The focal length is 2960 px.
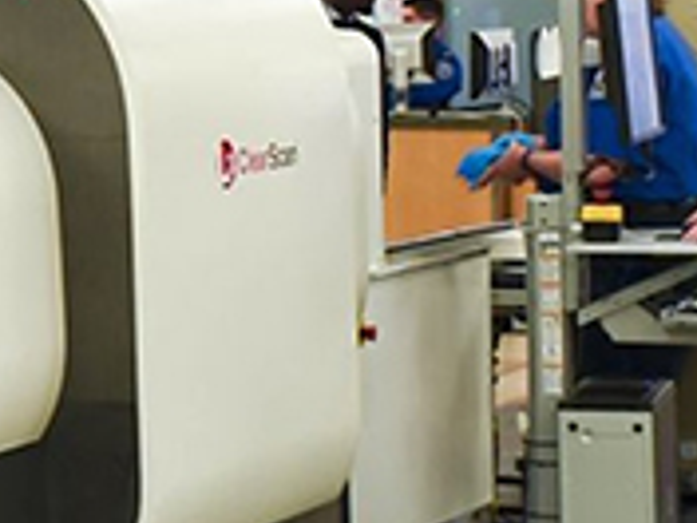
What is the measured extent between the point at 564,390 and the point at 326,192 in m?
0.65

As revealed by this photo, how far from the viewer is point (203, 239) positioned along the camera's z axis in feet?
16.6

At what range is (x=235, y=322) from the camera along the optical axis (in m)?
5.18

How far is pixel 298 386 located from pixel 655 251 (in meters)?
0.77

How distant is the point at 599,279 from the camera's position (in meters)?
6.29

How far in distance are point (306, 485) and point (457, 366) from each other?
1195 millimetres

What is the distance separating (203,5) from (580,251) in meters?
1.04

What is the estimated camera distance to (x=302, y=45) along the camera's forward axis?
557cm

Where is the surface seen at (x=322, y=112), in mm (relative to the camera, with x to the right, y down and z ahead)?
(-49, -280, 5606)

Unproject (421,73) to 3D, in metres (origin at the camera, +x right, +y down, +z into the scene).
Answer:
(0.24, -0.61, 9.72)

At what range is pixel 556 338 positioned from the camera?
19.2ft

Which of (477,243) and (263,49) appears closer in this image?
(263,49)

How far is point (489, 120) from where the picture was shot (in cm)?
888

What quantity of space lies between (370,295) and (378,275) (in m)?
0.06

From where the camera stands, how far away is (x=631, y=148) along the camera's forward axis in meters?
6.23

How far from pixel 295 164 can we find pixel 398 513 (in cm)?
122

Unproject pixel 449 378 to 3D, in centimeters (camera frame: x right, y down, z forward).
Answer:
(23, 26, 666)

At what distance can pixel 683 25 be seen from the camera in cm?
821

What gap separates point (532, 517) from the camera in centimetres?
589
